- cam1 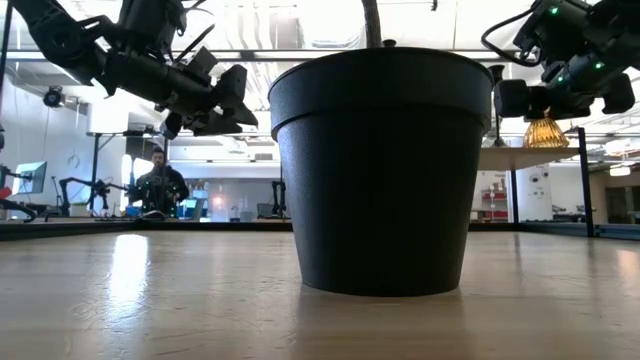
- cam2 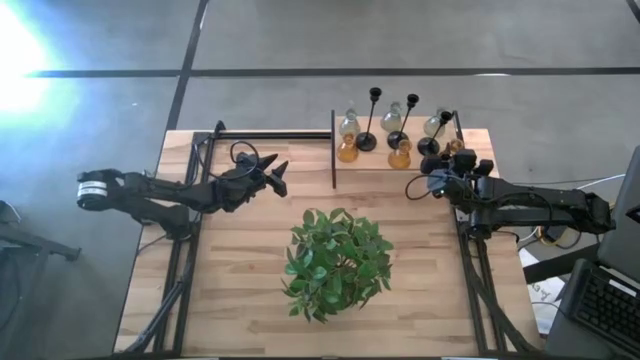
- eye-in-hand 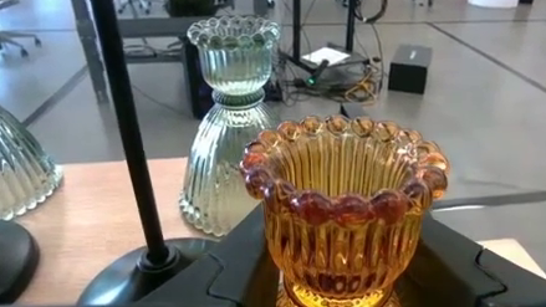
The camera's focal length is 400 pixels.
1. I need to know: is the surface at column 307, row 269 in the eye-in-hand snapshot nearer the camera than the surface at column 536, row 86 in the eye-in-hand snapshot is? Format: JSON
{"estimate": true}
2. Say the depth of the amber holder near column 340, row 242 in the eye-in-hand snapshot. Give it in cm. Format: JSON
{"estimate_cm": 6.8}
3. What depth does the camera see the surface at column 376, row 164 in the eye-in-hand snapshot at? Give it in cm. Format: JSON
{"estimate_cm": 9.0}
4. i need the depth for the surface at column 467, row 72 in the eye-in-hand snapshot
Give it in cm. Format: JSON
{"estimate_cm": 320.1}
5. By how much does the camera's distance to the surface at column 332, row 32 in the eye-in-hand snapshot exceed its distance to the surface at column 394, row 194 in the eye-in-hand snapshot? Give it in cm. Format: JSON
{"estimate_cm": 383.0}
